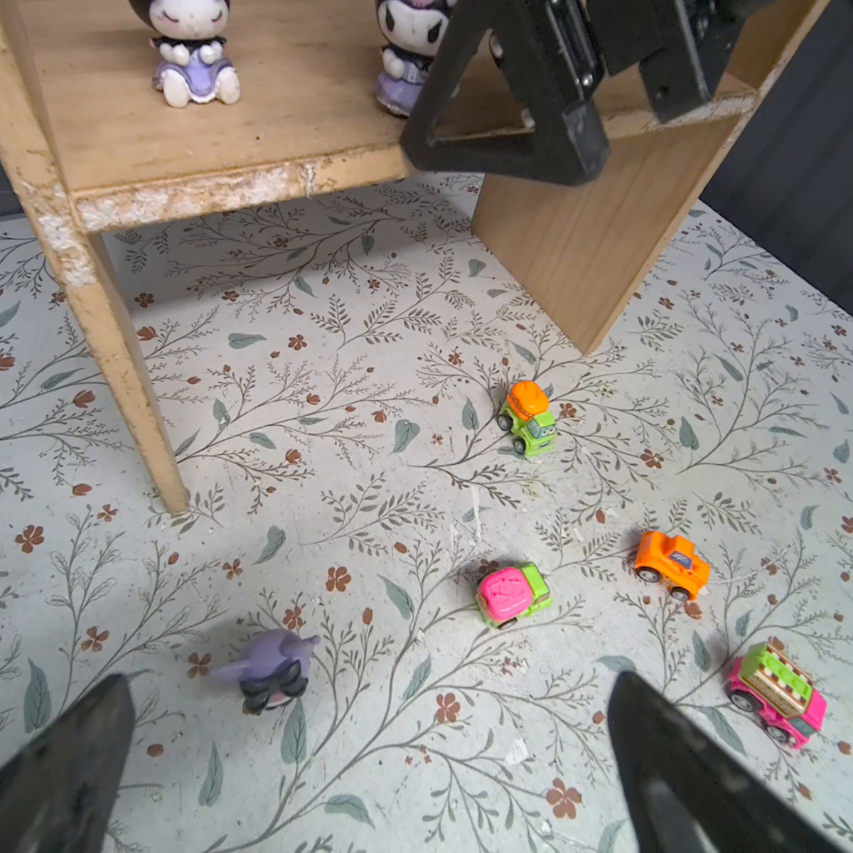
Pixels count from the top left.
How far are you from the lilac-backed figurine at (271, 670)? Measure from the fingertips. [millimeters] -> 161 millimeters from the fingertips.
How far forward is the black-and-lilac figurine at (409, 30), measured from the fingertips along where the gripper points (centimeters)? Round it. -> I'd say 17 centimeters.
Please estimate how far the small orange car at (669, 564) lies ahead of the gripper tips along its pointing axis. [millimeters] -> Something like 187 millimeters.
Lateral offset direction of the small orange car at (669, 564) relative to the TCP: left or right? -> Right, that's it.
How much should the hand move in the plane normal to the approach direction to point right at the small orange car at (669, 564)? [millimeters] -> To line the gripper up with the small orange car at (669, 564) in its own frame, it should move 206 millimeters right and 135 millimeters down.
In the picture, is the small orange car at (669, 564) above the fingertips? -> Yes.
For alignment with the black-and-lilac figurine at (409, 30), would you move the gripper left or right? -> Right, as far as I can tell.
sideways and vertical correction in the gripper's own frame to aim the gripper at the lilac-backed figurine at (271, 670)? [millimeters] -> It's 46 millimeters left and 118 millimeters down in the gripper's frame.
